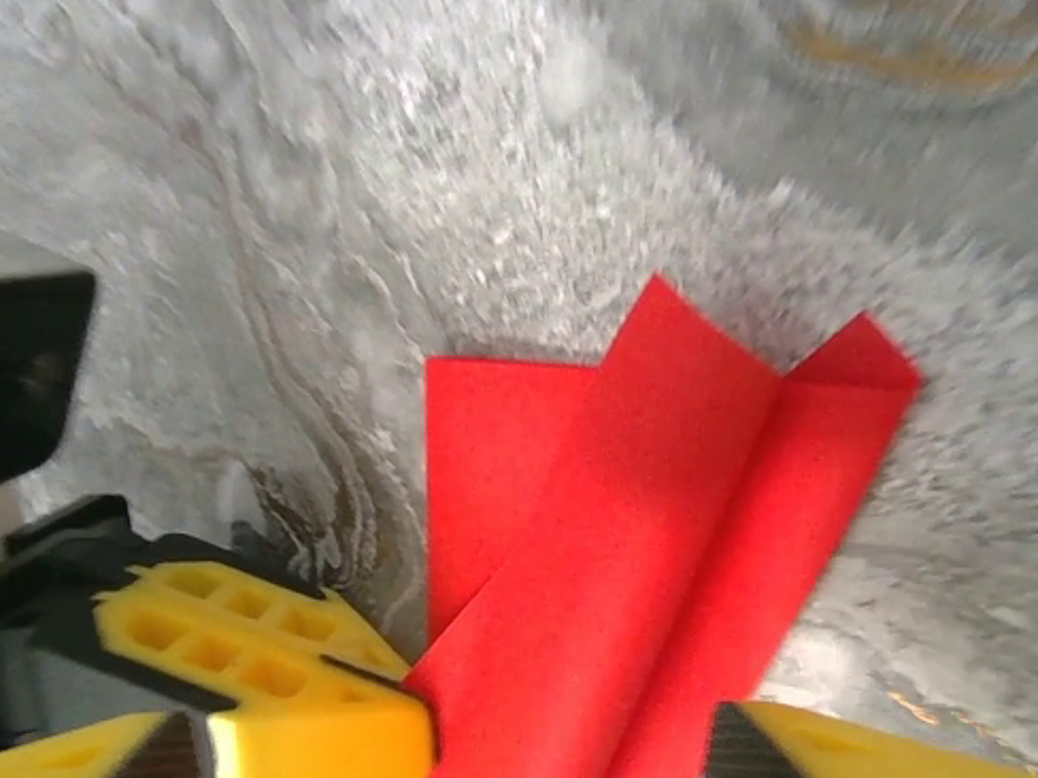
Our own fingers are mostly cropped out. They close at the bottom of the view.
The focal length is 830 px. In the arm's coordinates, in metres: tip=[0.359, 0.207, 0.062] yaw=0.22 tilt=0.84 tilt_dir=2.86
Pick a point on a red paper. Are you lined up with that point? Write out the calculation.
Red paper: pixel (583, 485)
Spot straight below the gripper: (634, 659)
Gap right in the picture ≈ -0.009 m
Gap up in the picture ≈ 0.025 m
Picture right, in the arm's axes = (cos(yaw), sin(yaw)) = (cos(0.22), sin(0.22)) = (0.976, 0.218)
Picture up, in the arm's axes = (-sin(yaw), cos(yaw)) = (-0.218, 0.976)
Move = gap right × picture right + gap up × picture up = -0.009 × (0.976, 0.218) + 0.025 × (-0.218, 0.976) = (-0.014, 0.022) m
New position = tip + move = (0.359, 0.207) + (-0.014, 0.022) = (0.345, 0.229) m
Length of the move = √((-0.014)² + 0.022²) = 0.026 m
Lined up (within 0.02 m)? 0.026 ≥ 0.02, so no
